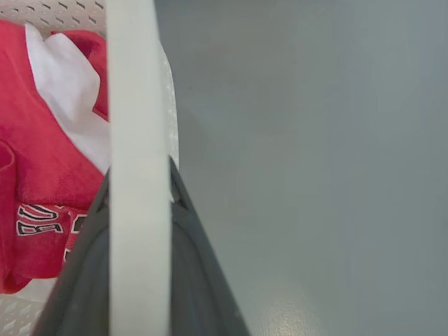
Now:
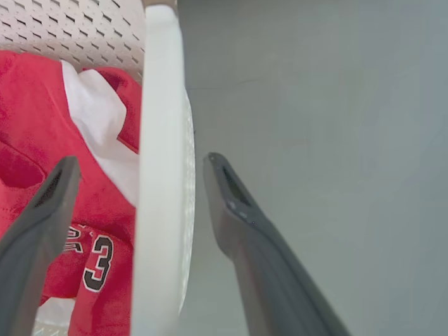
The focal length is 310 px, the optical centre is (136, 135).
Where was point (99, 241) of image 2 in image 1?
[78, 221]
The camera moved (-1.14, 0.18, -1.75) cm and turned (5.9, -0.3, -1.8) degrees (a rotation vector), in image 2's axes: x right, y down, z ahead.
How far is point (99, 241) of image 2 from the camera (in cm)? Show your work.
Same point in image 1: (78, 221)
Lens distortion: small
With the camera's turn undone = (78, 221) rotated by (-5.9, 0.3, 1.8) degrees = (74, 254)
Disparity in x = 74 - 99 = -25 px
Pixels from centre = 74 - 136 = -62 px
Depth = (focal length · move right - pixels from centre · move ahead) / disparity = (310 · (-1.14) - (-62) · (-1.75)) / (-25) = (-353.4 - 108.5) / (-25) = -461.9 / (-25) = 18.5 cm
